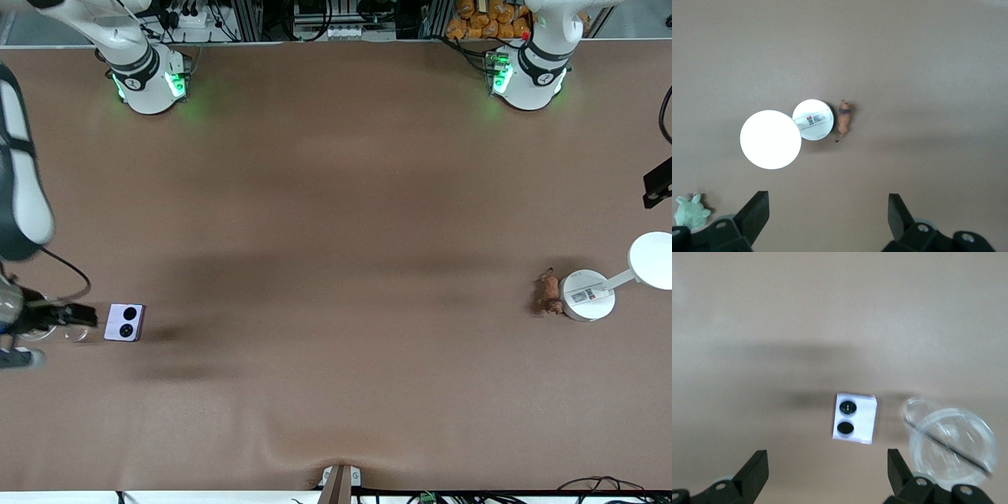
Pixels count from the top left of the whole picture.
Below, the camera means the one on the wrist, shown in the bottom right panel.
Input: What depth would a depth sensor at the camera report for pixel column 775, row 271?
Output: 0.361 m
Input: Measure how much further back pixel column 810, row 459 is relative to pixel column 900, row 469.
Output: 0.296 m
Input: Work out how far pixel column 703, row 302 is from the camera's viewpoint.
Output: 0.380 m
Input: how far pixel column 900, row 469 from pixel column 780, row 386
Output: 0.318 m
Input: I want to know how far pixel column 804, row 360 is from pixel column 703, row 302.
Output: 0.221 m
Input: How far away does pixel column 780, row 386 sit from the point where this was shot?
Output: 0.395 m
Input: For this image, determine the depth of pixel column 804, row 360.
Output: 0.383 m
